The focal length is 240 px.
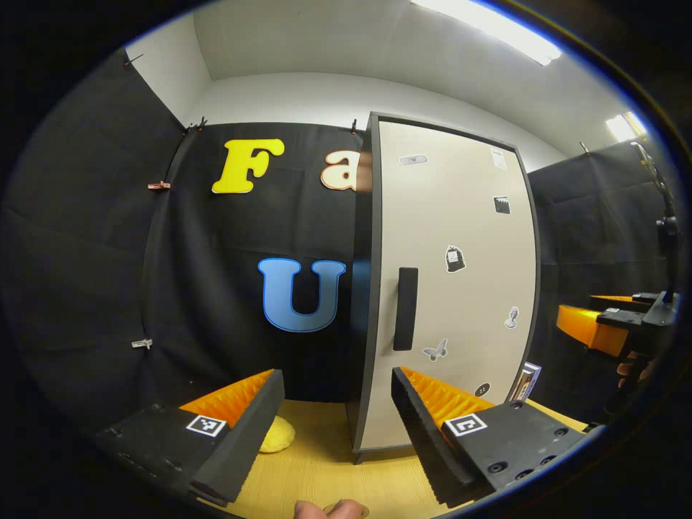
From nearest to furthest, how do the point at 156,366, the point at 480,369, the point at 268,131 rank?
the point at 480,369, the point at 156,366, the point at 268,131

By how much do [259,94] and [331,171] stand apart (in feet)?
2.52

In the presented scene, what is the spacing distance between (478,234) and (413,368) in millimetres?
305

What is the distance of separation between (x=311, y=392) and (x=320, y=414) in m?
0.20

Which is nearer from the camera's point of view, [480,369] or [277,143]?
[480,369]

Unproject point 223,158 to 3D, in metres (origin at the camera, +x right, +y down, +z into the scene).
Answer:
(-0.525, -0.498, 0.807)

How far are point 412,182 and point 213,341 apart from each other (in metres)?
0.89

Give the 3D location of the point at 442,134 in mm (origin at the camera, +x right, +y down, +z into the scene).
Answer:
(217, -314, 409)

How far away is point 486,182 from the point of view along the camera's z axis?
1.297 ft

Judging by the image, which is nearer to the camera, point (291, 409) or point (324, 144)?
point (291, 409)

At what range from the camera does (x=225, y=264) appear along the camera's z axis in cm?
78.5

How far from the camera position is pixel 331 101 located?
999 mm

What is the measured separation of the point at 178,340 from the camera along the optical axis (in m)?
0.66

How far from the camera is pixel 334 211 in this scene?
932 millimetres

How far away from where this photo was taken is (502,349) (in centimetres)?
37.3

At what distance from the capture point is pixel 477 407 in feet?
0.25

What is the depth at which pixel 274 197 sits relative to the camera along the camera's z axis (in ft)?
2.87
